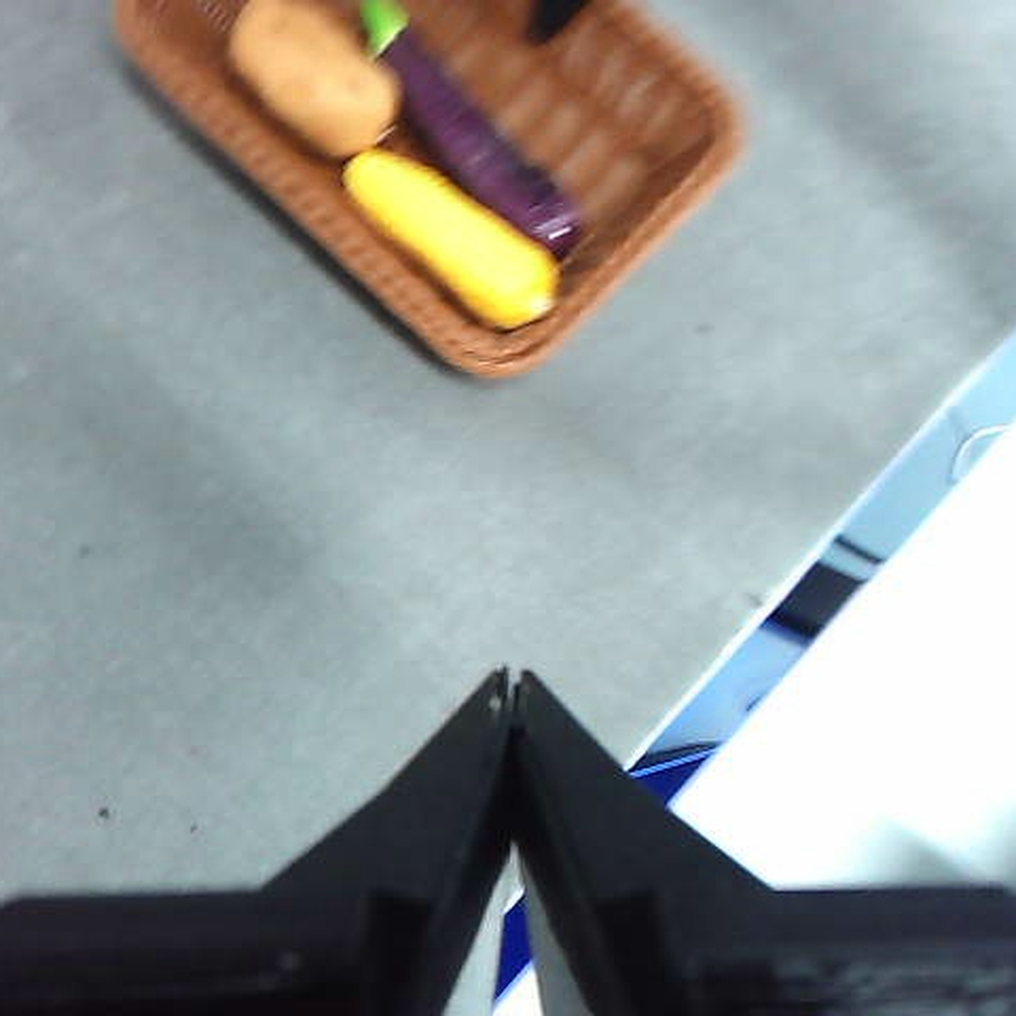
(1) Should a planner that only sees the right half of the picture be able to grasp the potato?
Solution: no
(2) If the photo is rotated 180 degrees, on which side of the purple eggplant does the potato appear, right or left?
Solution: right
